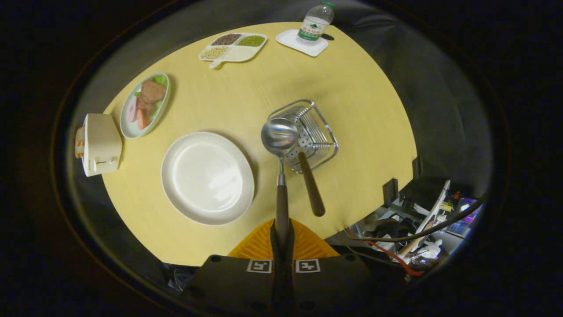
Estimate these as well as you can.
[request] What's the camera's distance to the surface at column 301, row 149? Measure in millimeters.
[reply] 275 millimeters
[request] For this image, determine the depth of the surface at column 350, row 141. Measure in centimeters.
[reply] 30.4 centimeters
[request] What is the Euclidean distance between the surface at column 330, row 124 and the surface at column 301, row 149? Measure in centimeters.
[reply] 9.8 centimeters
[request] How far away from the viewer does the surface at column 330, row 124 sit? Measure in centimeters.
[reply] 29.5 centimeters
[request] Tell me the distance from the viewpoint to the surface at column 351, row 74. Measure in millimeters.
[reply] 292 millimeters
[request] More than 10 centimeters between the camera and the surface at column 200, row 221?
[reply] Yes
